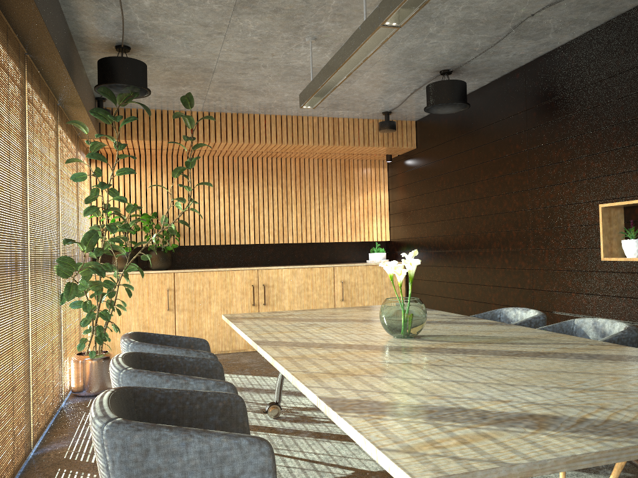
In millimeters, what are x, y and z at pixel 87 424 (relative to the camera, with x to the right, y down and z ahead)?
(-2054, 1650, 4903)

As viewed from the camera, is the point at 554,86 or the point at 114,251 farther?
the point at 114,251

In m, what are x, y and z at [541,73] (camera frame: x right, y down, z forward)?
(2.36, -1.76, 5.86)

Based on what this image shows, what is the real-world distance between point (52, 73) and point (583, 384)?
463 cm

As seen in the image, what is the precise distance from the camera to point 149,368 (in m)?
3.25

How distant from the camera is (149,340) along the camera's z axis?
162 inches

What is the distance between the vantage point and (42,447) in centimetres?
434

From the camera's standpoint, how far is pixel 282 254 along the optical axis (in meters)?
9.37

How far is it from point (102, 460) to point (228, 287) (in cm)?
647

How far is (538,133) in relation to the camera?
5.93 meters

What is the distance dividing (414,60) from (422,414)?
483 centimetres

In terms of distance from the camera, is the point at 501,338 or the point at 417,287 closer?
the point at 501,338

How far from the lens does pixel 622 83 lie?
15.9 feet

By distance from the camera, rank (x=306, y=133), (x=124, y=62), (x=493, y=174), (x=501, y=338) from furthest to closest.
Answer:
1. (x=306, y=133)
2. (x=493, y=174)
3. (x=124, y=62)
4. (x=501, y=338)

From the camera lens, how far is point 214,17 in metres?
4.70

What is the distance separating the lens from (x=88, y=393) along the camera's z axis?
5.85m

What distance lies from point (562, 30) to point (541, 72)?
705mm

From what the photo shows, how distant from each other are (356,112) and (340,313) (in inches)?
159

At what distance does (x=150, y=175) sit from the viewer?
8.61 meters

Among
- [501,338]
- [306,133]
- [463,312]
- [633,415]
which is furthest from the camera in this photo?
[306,133]

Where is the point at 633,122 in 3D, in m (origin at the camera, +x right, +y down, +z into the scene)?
(2.70, -1.00, 4.74)

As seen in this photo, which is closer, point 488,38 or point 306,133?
point 488,38

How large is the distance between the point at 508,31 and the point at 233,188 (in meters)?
5.06
